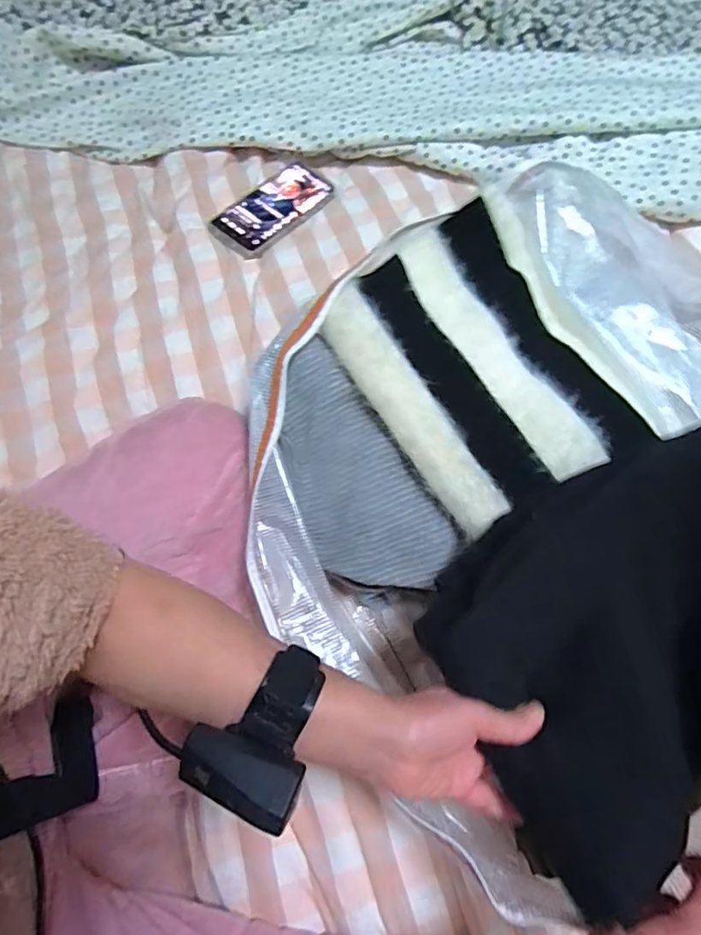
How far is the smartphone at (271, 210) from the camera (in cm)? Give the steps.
Edges: (226, 244), (318, 174)
Actual size across the line of sight ≈ 14.8 cm
Apparent size = √((318 − 226)² + (244 − 174)²) = 116 px
Focal length ≈ 530 px
Distance = focal length × actual size ÷ apparent size = 530 × 14.8 ÷ 116 = 67.6 cm
